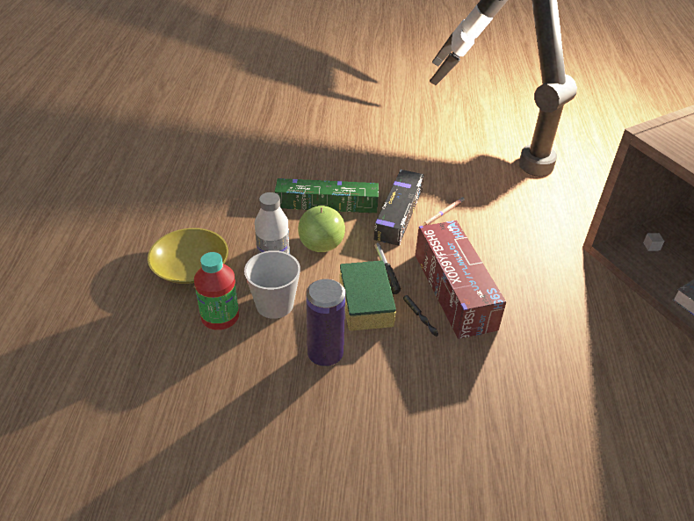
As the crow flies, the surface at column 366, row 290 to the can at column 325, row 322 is 0.147 meters.
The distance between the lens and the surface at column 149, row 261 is 1.084 meters.
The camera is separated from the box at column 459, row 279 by 1.020 meters.
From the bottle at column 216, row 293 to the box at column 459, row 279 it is 0.363 meters.
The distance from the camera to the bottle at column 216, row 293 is 0.968 meters.
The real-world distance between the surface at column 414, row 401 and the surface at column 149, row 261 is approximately 0.478 meters.
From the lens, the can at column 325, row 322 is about 0.906 meters away.
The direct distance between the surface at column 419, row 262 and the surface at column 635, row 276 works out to 0.355 meters.
